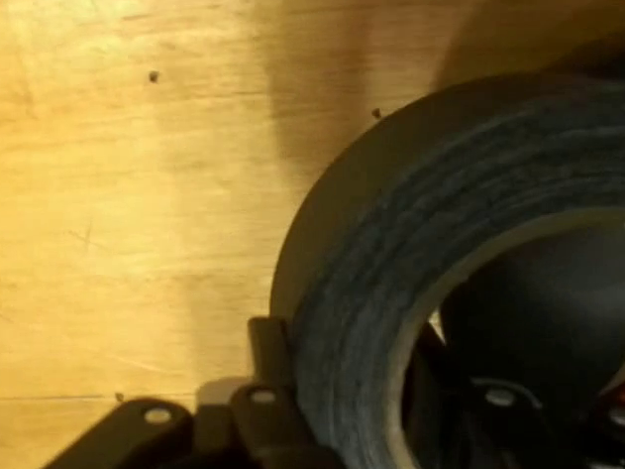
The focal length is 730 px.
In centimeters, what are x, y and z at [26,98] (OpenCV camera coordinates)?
(-12.2, -5.8, 30.1)

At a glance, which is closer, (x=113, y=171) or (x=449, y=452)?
(x=449, y=452)

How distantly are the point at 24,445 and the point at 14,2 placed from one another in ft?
0.797

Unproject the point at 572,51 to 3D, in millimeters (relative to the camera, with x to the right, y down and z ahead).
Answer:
(99, -71, 304)

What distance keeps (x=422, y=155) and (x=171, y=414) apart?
0.070 meters

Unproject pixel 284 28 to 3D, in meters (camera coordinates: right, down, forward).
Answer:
(-0.012, -0.082, 0.294)

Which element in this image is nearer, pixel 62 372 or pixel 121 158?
pixel 121 158

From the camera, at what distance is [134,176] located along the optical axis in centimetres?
31.9

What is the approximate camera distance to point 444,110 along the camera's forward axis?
0.564ft

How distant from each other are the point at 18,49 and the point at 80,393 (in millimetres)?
182

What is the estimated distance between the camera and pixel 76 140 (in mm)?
310

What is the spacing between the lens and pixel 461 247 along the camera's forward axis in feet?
0.498

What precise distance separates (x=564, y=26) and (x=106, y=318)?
0.781 ft

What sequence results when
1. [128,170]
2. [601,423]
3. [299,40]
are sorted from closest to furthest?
1. [601,423]
2. [299,40]
3. [128,170]

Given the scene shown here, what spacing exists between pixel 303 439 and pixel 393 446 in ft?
0.182

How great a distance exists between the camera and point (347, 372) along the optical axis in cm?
15.7

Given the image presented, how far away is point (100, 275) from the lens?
341 millimetres

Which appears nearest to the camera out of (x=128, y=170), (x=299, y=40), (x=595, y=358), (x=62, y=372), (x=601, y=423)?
(x=601, y=423)

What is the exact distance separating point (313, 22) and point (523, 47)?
8.2 cm

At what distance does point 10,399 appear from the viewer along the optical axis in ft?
1.228

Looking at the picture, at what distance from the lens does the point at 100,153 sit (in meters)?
0.313

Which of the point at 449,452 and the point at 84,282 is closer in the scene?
the point at 449,452

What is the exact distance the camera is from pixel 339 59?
301 millimetres
